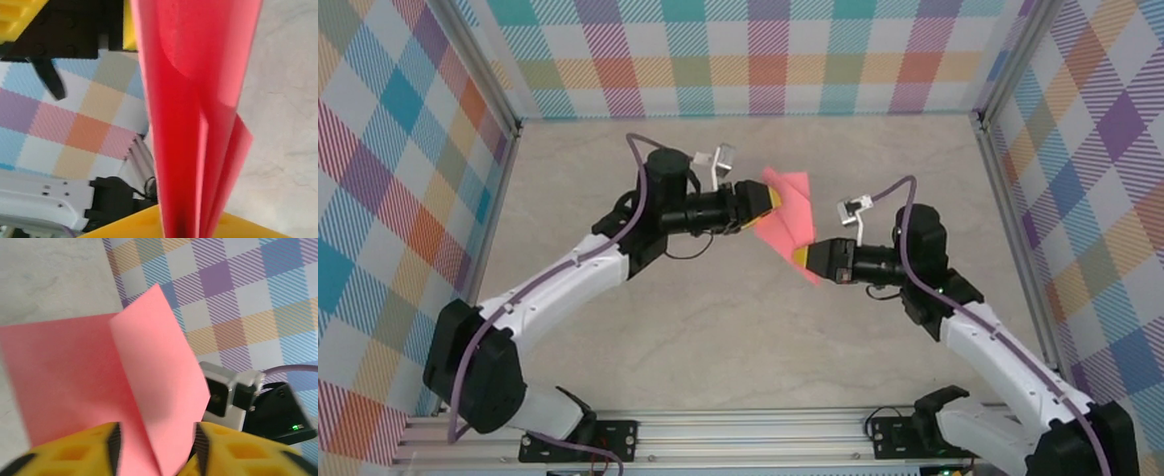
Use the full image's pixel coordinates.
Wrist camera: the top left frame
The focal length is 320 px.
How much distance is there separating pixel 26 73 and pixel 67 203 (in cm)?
37.2

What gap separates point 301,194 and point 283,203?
26 millimetres

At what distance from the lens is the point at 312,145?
0.34 metres

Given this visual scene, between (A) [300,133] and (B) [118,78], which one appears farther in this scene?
(B) [118,78]

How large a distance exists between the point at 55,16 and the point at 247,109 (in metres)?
0.36

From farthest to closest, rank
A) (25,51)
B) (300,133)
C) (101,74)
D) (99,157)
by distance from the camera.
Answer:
1. (99,157)
2. (101,74)
3. (300,133)
4. (25,51)

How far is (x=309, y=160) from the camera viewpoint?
0.34 metres

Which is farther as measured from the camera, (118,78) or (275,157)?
(118,78)

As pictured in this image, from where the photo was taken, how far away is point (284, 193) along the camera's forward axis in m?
0.36

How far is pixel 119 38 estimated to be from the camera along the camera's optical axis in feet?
0.54

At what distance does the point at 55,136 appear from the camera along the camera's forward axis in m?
0.78

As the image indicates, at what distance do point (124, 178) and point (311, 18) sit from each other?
580 mm

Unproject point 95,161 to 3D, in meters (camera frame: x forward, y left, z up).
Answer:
(0.834, 0.164, -0.109)

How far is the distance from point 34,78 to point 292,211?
600 mm

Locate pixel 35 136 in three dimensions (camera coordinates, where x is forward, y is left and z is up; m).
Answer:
(0.765, 0.293, -0.041)

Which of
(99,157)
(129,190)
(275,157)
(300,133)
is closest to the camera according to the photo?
(300,133)

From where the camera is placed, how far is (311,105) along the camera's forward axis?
358mm

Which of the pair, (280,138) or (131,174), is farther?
(131,174)

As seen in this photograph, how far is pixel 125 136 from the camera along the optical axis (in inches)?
32.93

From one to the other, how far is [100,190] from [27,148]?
0.36 meters

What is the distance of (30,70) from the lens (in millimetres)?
709

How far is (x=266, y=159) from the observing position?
39.7cm

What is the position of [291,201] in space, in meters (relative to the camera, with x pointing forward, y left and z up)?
(0.345, -0.147, -0.091)
